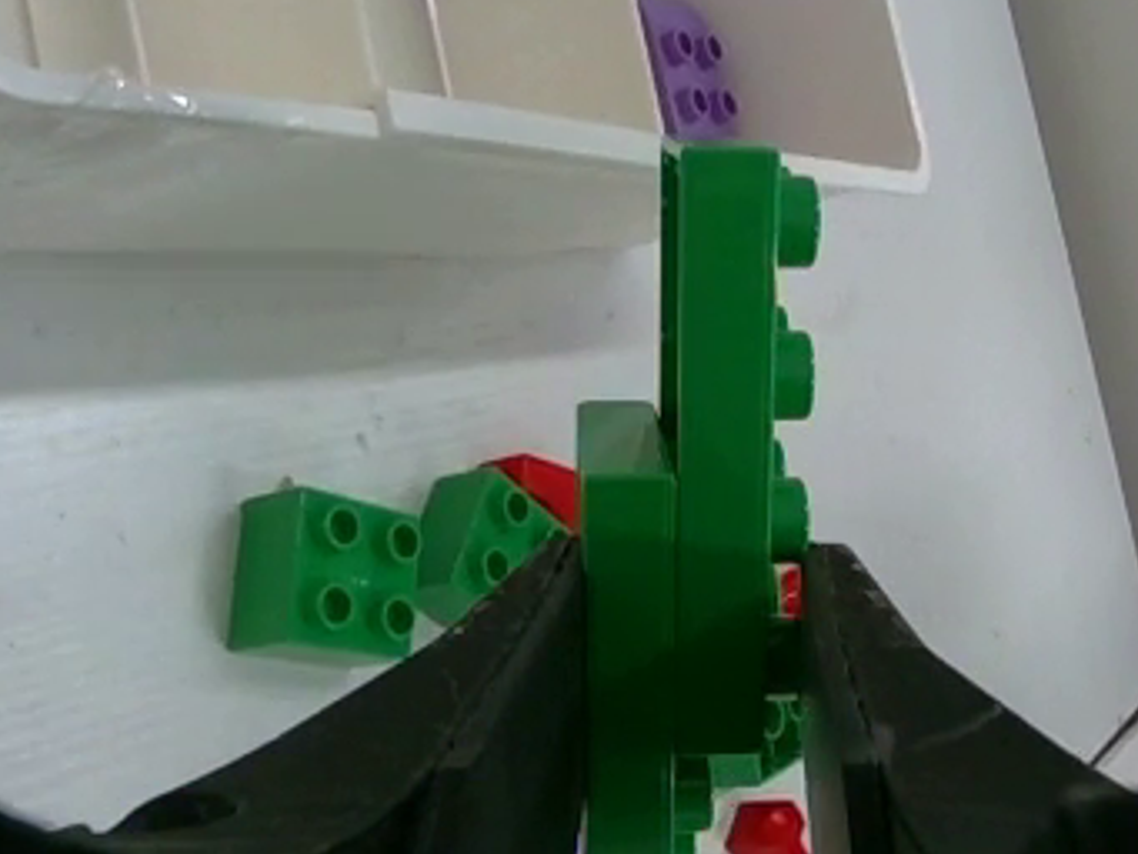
If a robot sorting these two by position mixed up its rule and ordered them left-to-right instead of right-to-left, which comes first, the purple lego located at (699, 105) or the green studded plastic brick located at (328, 565)?
The green studded plastic brick.
If you stood in front of the camera looking at it, would the green studded plastic brick located at (328, 565) be on your left?
No.
In a coordinate system for this image where y increases upward, would the green studded plastic brick located at (328, 565) get a higher y value than the purple lego located at (699, 105)?
No.
